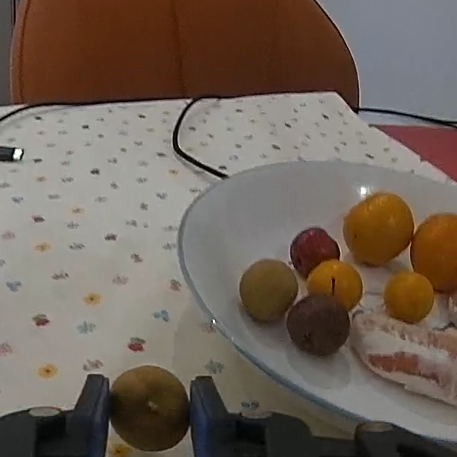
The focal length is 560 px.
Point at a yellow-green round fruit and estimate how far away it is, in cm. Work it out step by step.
Pixel: (148, 397)
Endpoints: (149, 365), (149, 451)
Apparent size = 451 - 365 = 86 px
Actual size ≈ 2.4 cm
Depth = focal length · actual size / apparent size = 560 · 2.4 / 86 = 15.6 cm
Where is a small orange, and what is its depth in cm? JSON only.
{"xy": [338, 280], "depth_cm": 23.2}
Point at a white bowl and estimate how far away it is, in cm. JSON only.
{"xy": [247, 219], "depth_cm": 27.1}
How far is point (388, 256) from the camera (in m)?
0.267
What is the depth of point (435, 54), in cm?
101.4
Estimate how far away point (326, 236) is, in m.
0.258
